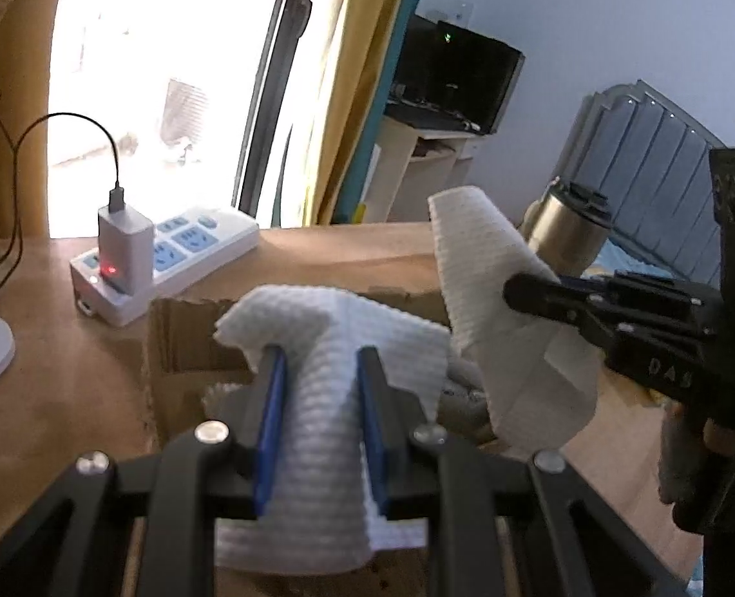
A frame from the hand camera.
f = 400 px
How far from the camera would you say the cloth at (321, 425) is? Reply in plain English.
Answer: 9.9 cm.
How far from the camera would you say the point at (558, 311) is? Reply in plain English.
Answer: 17.3 cm.
How far from the camera would you say the box at (185, 341) is? Reply in plain English.
Answer: 23.3 cm.
How far from the camera would you say the point at (120, 33) is? Reply in plain English.
Answer: 93.9 cm.
How far from the camera would you say the point at (294, 105) is? Reply in plain English.
Answer: 111.7 cm.
How far from the camera would you say the point at (453, 87) is? Reply in plain English.
Answer: 165.1 cm.
